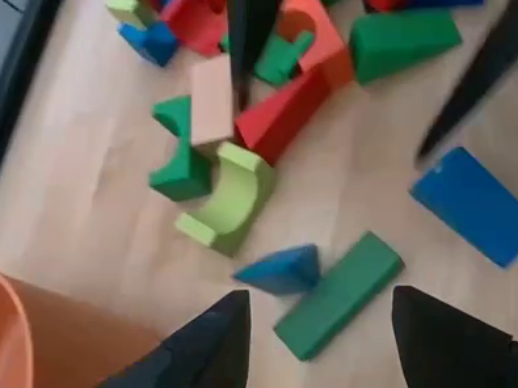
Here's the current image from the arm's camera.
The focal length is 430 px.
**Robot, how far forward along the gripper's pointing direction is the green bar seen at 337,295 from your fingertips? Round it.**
4 inches

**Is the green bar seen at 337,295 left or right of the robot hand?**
Right

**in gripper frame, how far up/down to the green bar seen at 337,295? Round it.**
Down 2 inches

